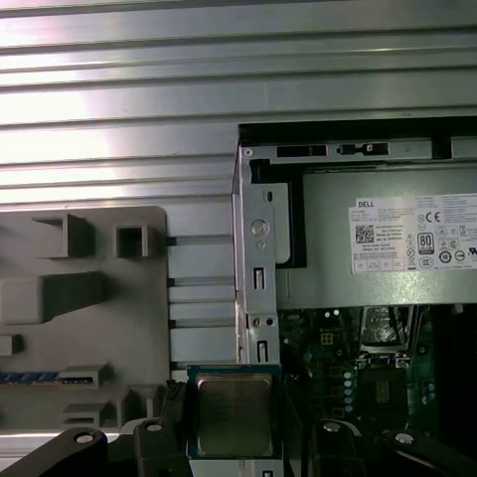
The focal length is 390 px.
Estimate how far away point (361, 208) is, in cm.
22.1
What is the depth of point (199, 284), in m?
0.380
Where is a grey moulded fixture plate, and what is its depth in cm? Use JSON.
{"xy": [43, 299], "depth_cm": 23.8}
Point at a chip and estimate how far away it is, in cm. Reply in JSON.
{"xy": [234, 412], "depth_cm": 14.9}
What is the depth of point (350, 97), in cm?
38.5
